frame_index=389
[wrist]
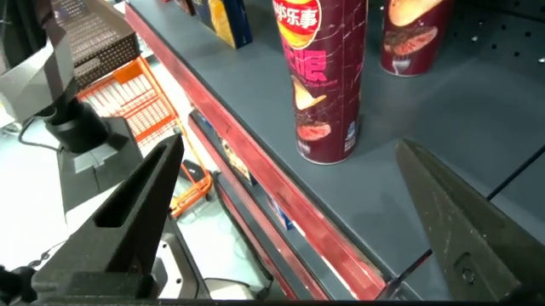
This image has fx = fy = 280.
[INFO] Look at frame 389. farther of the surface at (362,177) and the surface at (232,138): the surface at (232,138)
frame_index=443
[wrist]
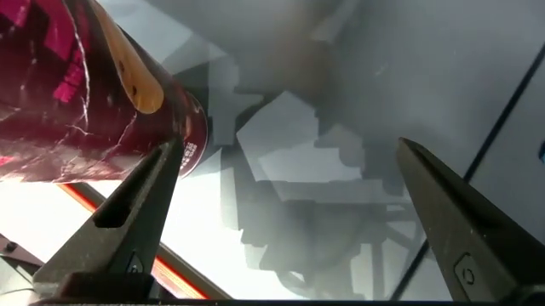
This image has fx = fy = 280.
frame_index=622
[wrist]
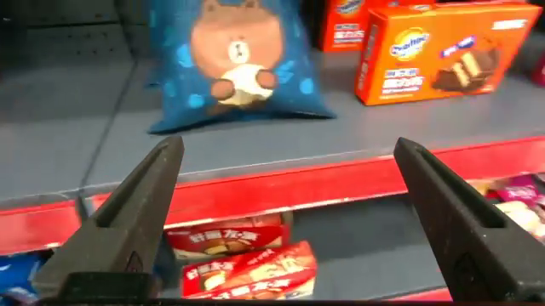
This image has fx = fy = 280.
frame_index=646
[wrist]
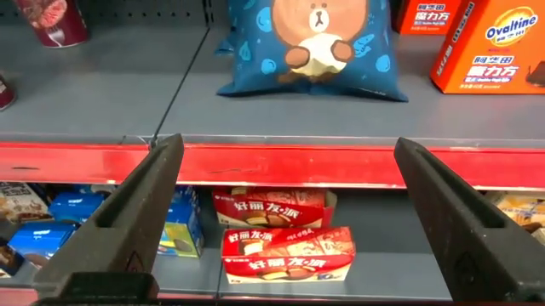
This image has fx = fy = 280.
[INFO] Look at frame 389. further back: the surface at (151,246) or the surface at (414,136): the surface at (414,136)
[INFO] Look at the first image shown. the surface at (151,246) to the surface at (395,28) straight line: 35.8 centimeters
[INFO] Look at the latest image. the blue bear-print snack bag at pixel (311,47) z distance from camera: 25.3 centimeters
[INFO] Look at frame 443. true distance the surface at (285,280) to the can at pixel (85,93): 14.7 centimeters
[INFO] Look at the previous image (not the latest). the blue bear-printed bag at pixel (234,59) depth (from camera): 25.4 centimeters
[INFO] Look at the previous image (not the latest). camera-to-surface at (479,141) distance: 28.3 centimeters
